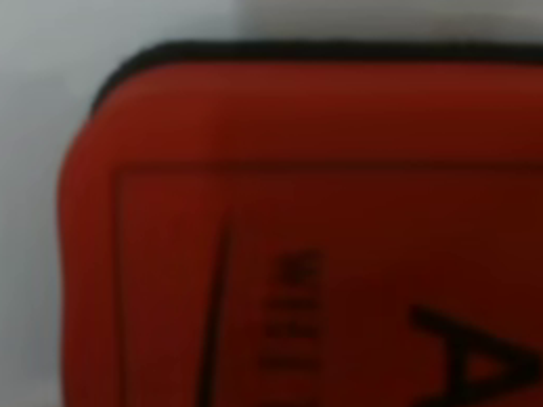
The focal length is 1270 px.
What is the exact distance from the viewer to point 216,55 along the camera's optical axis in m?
0.14

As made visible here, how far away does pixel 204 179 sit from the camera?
128mm

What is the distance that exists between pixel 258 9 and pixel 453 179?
29 millimetres

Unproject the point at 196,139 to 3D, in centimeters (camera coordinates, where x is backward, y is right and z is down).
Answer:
(-12.8, -0.8, -0.6)

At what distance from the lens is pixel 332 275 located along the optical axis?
0.13 metres

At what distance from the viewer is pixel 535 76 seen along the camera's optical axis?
0.434 ft

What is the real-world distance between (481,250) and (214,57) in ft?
0.12

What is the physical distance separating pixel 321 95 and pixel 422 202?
0.049 ft

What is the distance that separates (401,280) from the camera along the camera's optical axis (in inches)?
5.15

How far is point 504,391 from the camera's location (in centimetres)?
13.4

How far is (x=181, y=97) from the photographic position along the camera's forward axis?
0.421 feet

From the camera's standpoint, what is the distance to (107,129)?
0.420 feet

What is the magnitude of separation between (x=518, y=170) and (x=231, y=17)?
0.04 metres

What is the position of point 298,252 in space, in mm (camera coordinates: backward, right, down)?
(-130, 3, 5)

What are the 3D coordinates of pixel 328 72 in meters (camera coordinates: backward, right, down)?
(-0.132, 0.006, -0.014)

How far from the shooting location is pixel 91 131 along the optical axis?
0.423 feet
